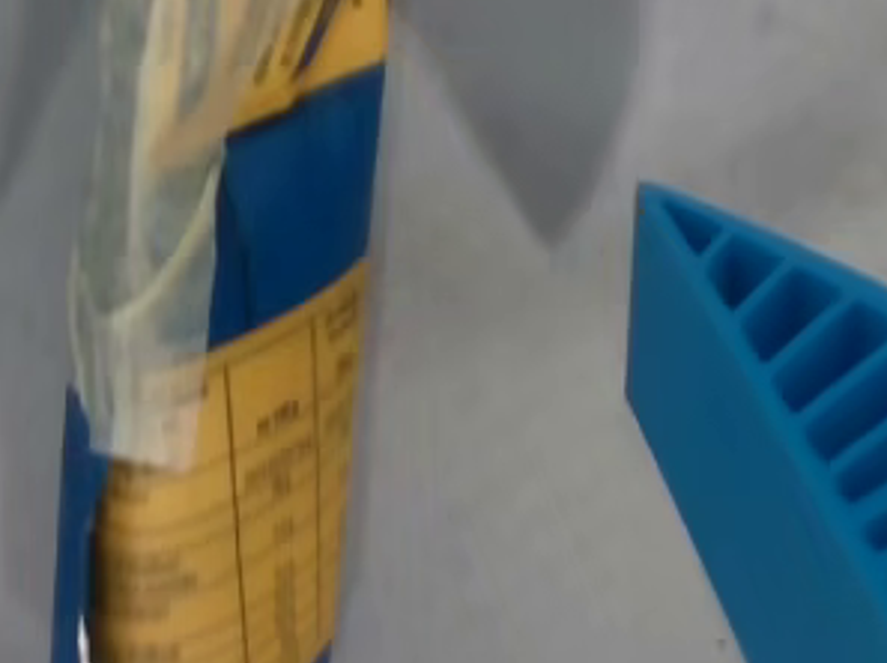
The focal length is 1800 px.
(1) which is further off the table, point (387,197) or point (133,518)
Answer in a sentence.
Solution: It's point (133,518).
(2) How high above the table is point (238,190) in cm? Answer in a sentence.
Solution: Its height is 2.9 cm.
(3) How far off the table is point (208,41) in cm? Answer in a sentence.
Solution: Its height is 3.4 cm.
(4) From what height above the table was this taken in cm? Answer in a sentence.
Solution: It's 20.0 cm up.
